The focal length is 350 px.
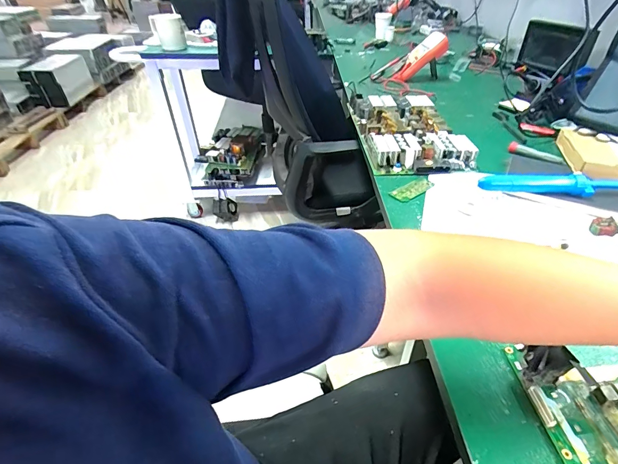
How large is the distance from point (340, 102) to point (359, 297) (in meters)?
1.364

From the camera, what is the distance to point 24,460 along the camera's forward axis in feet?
0.475

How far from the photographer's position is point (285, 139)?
4.747ft

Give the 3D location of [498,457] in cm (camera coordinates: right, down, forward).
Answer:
(15.2, 18.1, 26.1)

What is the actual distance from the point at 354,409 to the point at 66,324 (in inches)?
17.29

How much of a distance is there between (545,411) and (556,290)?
0.139 meters

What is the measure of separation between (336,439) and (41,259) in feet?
1.419

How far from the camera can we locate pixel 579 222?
1.755 feet

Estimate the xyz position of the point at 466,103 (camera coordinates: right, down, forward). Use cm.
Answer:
(43.9, -35.4, 95.8)

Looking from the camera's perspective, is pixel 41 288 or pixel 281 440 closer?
pixel 41 288

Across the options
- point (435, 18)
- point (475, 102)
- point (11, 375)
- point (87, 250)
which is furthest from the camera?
point (435, 18)

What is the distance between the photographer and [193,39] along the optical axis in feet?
5.085

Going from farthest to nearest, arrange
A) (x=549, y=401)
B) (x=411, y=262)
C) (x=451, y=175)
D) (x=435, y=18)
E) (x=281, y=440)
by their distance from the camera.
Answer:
(x=435, y=18), (x=451, y=175), (x=281, y=440), (x=549, y=401), (x=411, y=262)

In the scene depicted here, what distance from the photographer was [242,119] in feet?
8.347

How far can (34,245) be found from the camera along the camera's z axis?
0.149 meters

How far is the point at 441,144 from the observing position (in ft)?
2.196

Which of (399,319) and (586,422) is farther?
(586,422)

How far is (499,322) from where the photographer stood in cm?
23.5

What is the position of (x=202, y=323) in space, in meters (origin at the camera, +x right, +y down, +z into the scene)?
(-0.053, 0.047, 0.183)

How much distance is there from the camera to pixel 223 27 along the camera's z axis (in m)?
1.266

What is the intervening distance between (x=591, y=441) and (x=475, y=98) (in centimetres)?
95.9

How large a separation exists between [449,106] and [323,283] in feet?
2.972
